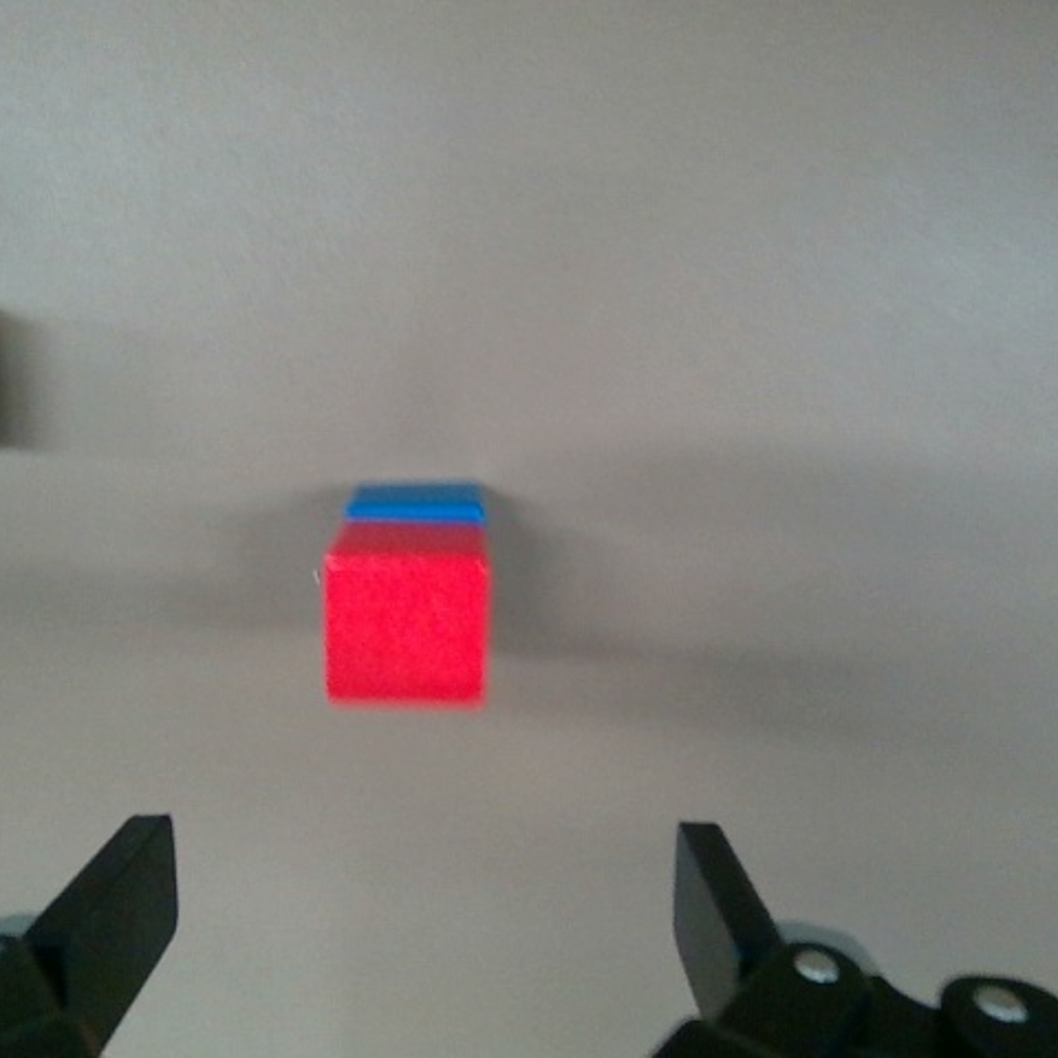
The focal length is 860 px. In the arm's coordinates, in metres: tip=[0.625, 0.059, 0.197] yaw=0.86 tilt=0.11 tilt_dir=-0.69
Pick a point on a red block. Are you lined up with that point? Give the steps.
Red block: at (404, 583)
Going straight down, the gripper lands at: (451, 653)
Gap right in the picture ≈ -0.013 m
Gap up in the picture ≈ 0.023 m
Picture right, in the arm's axes = (cos(yaw), sin(yaw)) = (cos(0.86), sin(0.86)) = (0.652, 0.758)
Picture up, in the arm's axes = (-sin(yaw), cos(yaw)) = (-0.758, 0.652)
Move = gap right × picture right + gap up × picture up = -0.013 × (0.652, 0.758) + 0.023 × (-0.758, 0.652) = (-0.026, 0.005) m
New position = tip + move = (0.625, 0.059) + (-0.026, 0.005) = (0.599, 0.064) m
Length of the move = √((-0.026)² + 0.005²) = 0.026 m
Lined up (within 0.02 m)? 0.026 ≥ 0.02, so no
